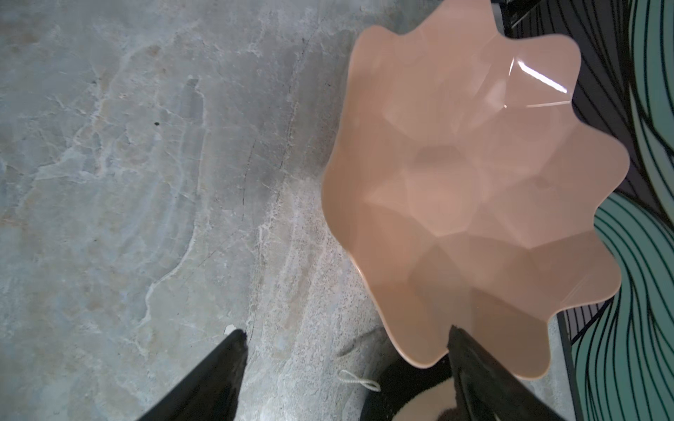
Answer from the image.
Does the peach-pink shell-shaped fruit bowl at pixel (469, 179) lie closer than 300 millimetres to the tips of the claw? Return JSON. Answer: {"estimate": true}
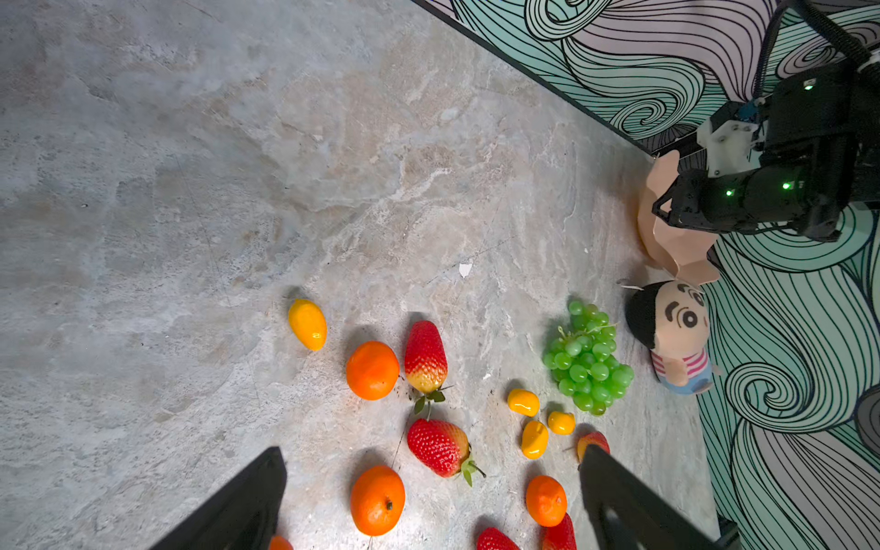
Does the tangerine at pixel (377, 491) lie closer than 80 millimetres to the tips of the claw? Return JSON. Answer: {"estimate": false}
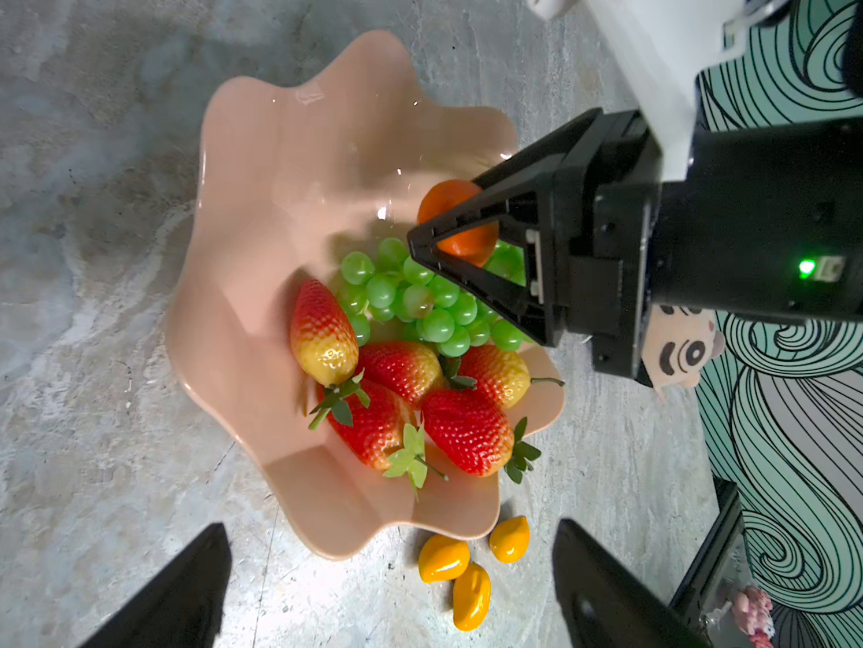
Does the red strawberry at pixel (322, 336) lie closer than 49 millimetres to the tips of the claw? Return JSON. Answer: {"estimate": false}
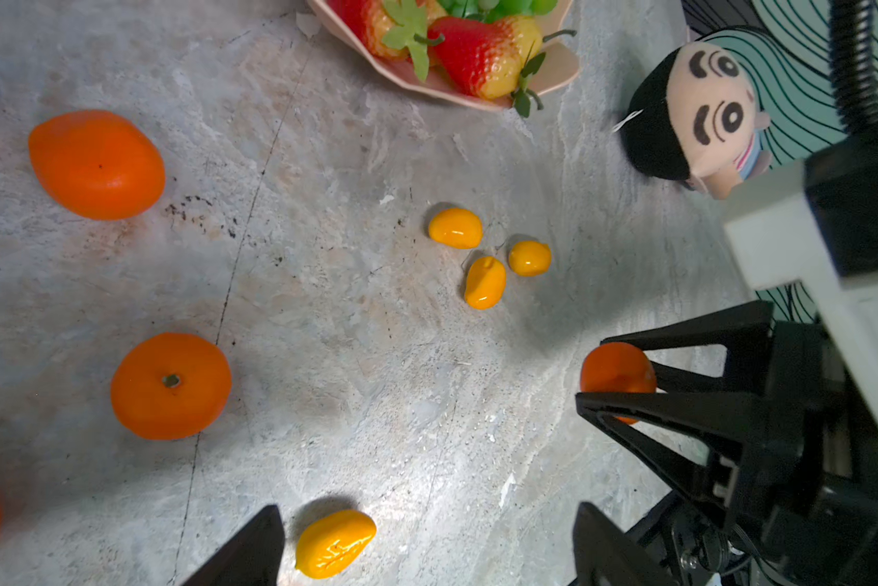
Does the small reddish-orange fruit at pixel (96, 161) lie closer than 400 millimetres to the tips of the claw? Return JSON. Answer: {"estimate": true}
